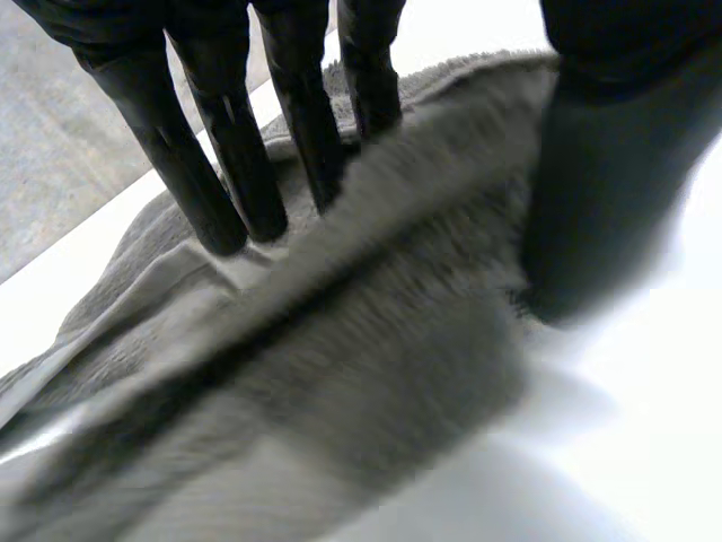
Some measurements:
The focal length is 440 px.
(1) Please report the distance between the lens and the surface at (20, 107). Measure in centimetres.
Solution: I'd estimate 60.9 centimetres.
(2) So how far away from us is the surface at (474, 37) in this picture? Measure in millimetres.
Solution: The surface at (474, 37) sits about 580 millimetres away.
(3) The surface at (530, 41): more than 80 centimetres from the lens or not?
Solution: no
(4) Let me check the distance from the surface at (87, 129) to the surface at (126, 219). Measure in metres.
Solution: 0.170 metres
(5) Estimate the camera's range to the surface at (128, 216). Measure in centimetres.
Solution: About 63.2 centimetres.
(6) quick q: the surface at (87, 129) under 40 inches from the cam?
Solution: yes
